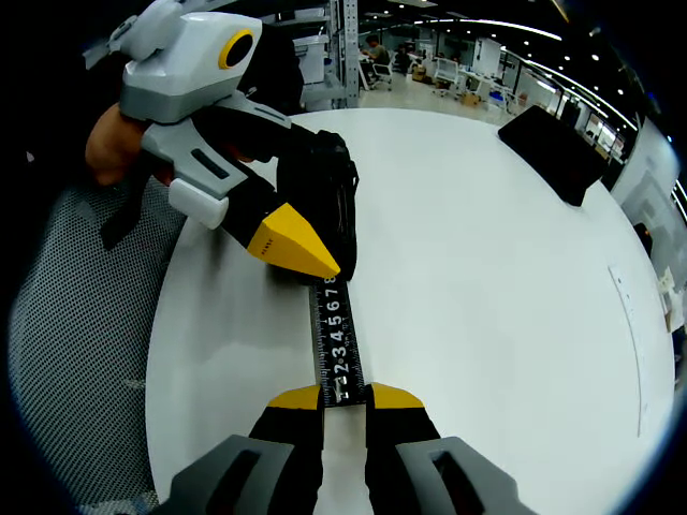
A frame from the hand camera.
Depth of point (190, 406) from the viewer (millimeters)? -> 115 millimeters
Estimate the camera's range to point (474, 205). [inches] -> 8.4 inches
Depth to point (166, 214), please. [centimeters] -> 21.2 centimeters
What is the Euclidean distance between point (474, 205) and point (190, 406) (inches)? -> 12.7 inches
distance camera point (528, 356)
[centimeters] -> 12.7 centimeters
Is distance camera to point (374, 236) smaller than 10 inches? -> yes
